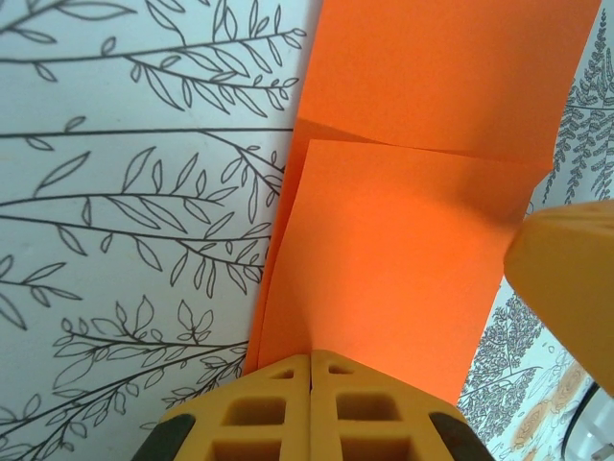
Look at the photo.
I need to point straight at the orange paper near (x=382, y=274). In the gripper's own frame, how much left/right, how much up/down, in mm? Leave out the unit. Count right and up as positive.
18, 20
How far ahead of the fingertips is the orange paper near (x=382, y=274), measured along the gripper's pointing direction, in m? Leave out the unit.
0.013
